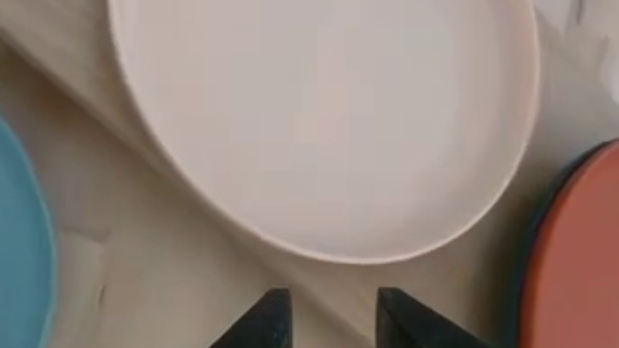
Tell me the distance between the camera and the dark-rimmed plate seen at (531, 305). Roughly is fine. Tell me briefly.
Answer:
I'd estimate 9 in.
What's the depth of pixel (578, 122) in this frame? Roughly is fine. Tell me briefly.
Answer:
Maybe 13 in.
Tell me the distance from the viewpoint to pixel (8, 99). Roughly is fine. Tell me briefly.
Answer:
9 in, roughly.
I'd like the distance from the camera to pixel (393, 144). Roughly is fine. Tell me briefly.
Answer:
10 in.
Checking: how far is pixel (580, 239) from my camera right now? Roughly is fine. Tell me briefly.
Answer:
It's 11 in away.
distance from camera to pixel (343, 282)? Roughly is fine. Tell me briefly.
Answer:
About 10 in from the camera.
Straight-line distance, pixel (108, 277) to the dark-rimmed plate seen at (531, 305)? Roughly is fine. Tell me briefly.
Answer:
I get 7 in.
